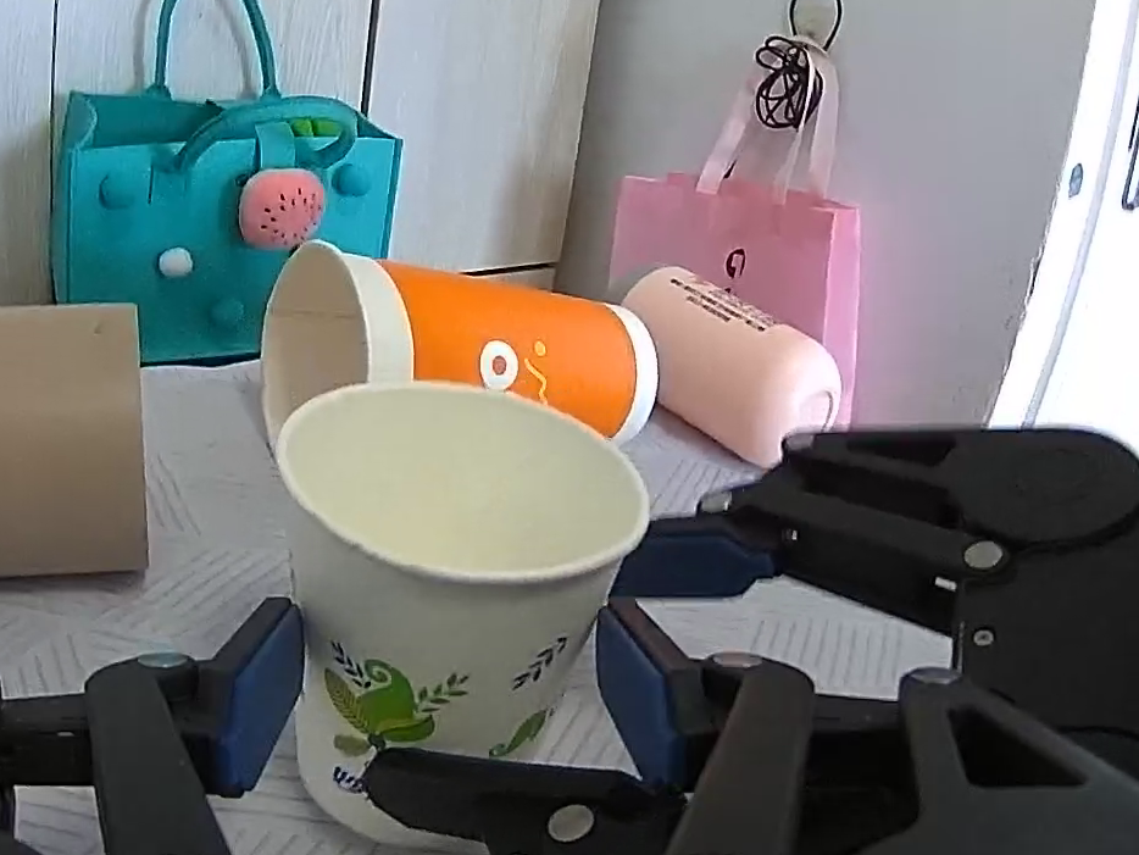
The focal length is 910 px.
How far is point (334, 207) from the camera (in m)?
0.767
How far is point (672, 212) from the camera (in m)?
0.982
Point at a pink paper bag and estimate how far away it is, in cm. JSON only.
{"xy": [759, 227], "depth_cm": 89.7}
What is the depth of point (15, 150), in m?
0.764
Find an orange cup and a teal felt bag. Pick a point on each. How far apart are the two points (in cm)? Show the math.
Orange cup: pixel (345, 321), depth: about 28.0 cm
Teal felt bag: pixel (149, 178), depth: about 66.3 cm
Difference in the image plane: about 24.7 cm
Depth difference = 66.3 - 28.0 = 38.3 cm
Straight-line distance = sqrt(difference in the image plane^2 + depth difference^2) = sqrt(24.7^2 + 38.3^2) = 45.6 cm
